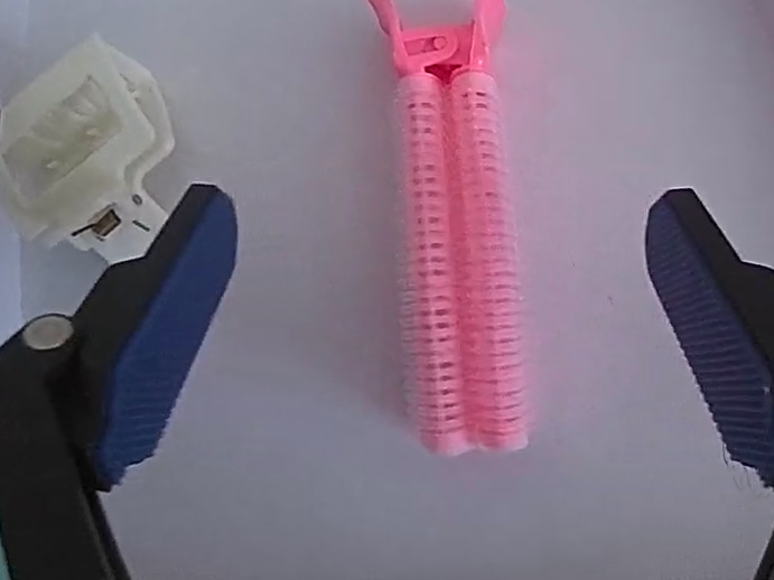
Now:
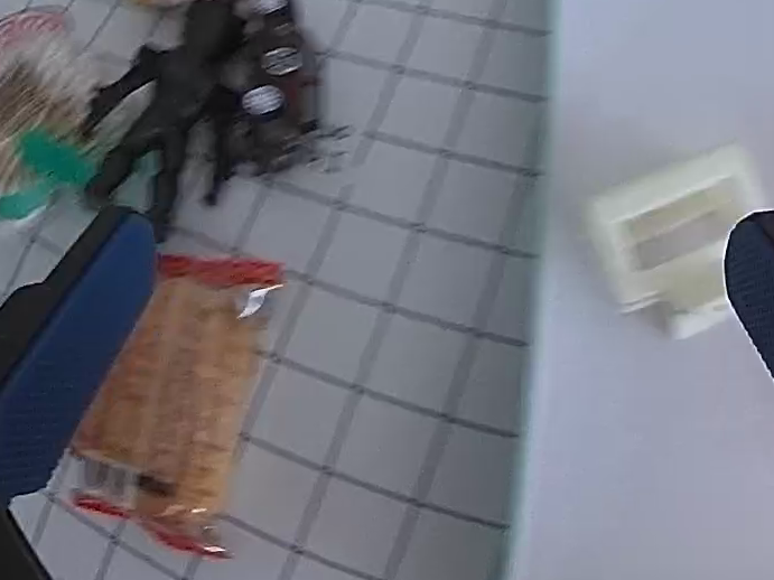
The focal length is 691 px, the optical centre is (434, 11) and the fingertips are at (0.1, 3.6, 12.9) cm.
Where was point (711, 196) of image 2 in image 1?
[79, 106]
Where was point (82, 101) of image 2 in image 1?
out of view
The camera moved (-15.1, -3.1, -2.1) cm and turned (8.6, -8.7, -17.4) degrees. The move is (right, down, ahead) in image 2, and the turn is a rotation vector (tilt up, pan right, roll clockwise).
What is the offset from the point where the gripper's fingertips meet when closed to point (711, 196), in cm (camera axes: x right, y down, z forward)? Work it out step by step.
Same point in image 1: (79, 106)
Lens distortion: too large to triangulate
Depth ≈ 18.5 cm
Right of the camera ≈ 8.1 cm
Down from the camera ≈ 5.4 cm
Offset = (right, down, depth) - fingertips = (8.1, 5.4, 18.5) - (0.1, 3.6, 12.9) = (8.0, 1.8, 5.6) cm
Between the fingers? no
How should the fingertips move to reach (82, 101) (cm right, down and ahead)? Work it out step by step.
Same point in image 1: out of view, so can't triangulate
Depth ≈ 23.9 cm
Right of the camera ≈ -13.5 cm
Down from the camera ≈ 3.5 cm
Offset = (right, down, depth) - fingertips = (-13.5, 3.5, 23.9) - (0.1, 3.6, 12.9) = (-13.6, -0.1, 11.0) cm
Between the fingers? no
